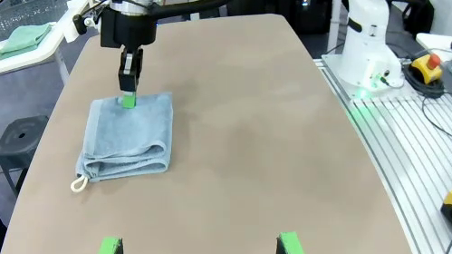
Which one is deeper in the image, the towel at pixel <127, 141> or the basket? The farther one is the basket.
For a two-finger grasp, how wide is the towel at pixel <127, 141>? Somewhere near 14.5 cm.
